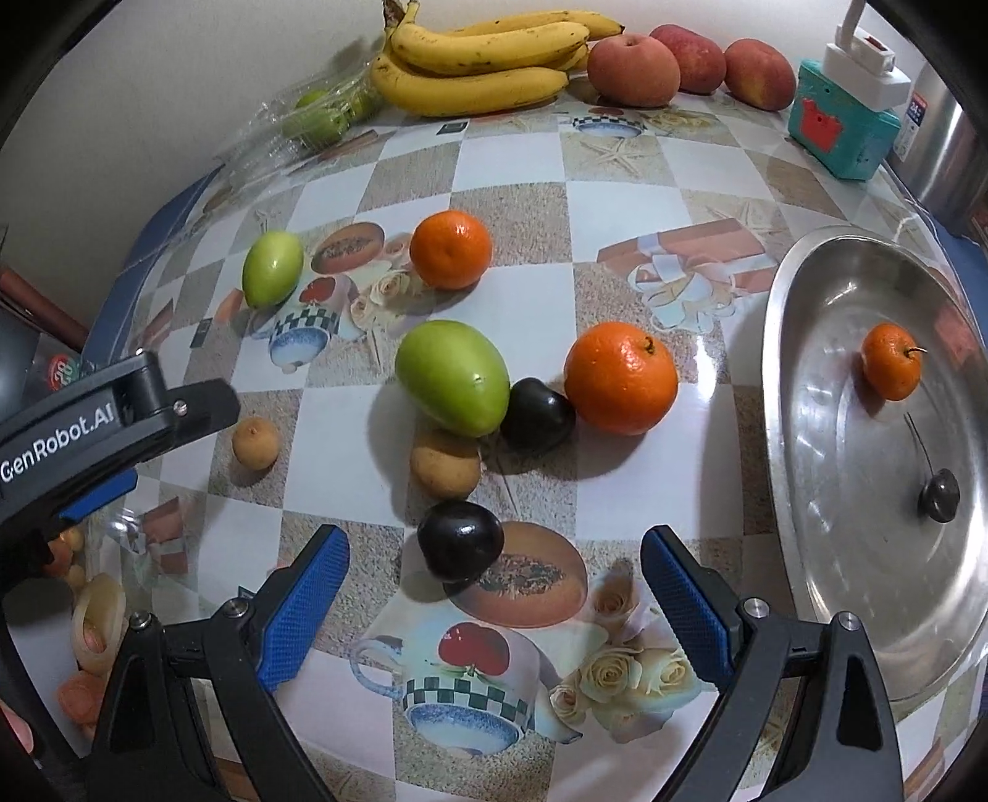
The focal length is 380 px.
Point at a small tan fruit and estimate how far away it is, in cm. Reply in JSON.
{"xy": [446, 463], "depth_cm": 12.5}
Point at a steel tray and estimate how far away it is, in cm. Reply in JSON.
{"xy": [797, 494], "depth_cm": 11.3}
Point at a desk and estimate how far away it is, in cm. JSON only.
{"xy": [618, 494], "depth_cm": 13.3}
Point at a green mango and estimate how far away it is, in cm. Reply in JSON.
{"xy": [454, 378], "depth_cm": 11.6}
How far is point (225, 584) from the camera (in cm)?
15.2
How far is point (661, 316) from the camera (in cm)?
14.9
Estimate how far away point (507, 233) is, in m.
0.177
